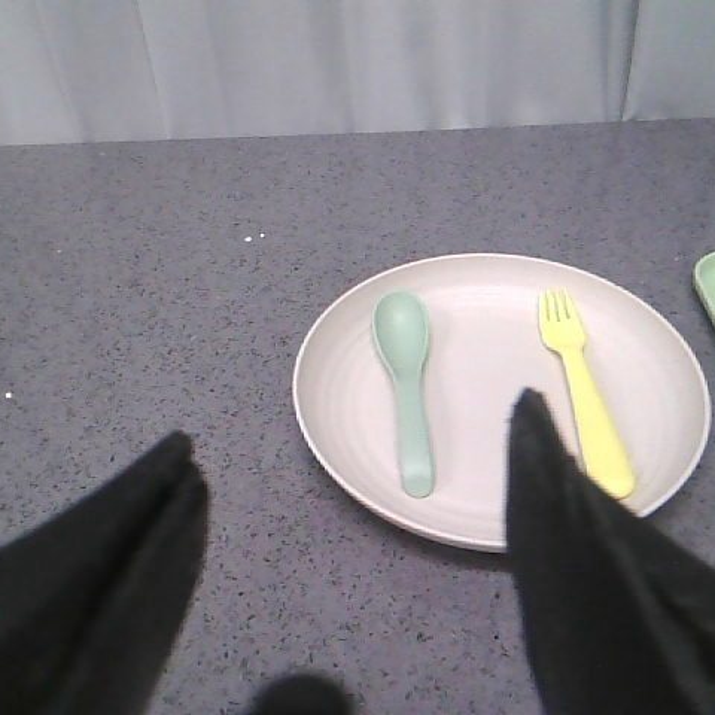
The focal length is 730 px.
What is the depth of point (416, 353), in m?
0.444
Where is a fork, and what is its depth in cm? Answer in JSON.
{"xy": [609, 469], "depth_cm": 37.4}
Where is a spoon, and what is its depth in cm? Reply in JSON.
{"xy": [401, 321], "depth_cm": 46.1}
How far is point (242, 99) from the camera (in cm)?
69.4
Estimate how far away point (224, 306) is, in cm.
51.3
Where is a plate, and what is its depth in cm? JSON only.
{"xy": [480, 297], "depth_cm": 49.4}
